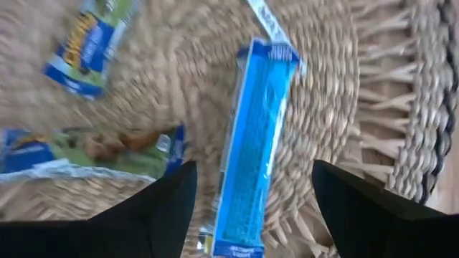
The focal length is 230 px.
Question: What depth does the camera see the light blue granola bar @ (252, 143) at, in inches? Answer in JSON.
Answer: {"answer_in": 5.4}

